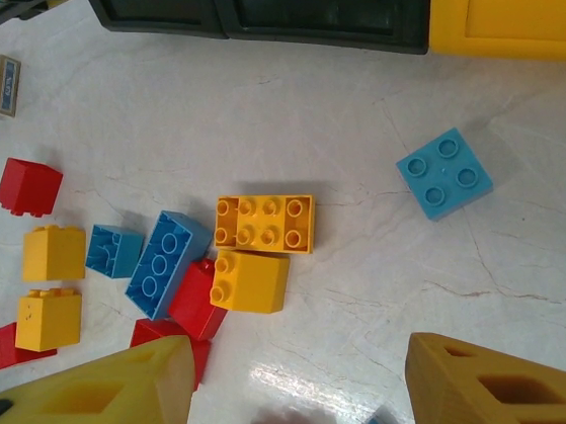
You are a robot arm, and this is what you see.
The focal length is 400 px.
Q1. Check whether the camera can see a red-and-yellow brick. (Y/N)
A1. N

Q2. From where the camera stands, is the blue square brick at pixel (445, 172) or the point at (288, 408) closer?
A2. The blue square brick at pixel (445, 172)

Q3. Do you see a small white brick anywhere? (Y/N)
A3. N

